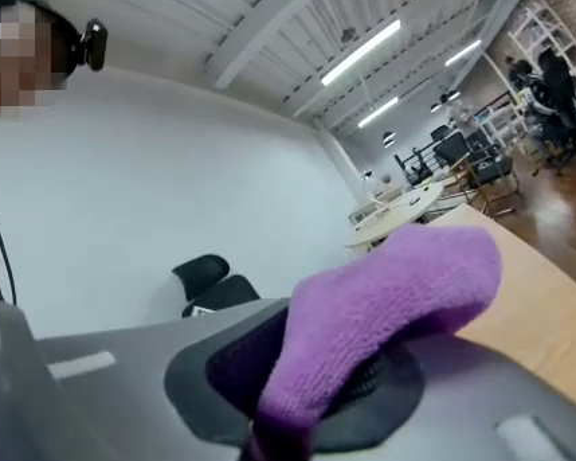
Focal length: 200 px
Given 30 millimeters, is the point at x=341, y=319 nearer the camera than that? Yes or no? no
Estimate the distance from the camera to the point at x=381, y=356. It's 62 millimeters away.
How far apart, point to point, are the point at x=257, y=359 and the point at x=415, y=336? Close to 59 millimeters.
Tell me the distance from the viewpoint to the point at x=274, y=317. The depth is 79 millimeters.
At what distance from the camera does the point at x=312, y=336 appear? Depth: 68 millimeters.
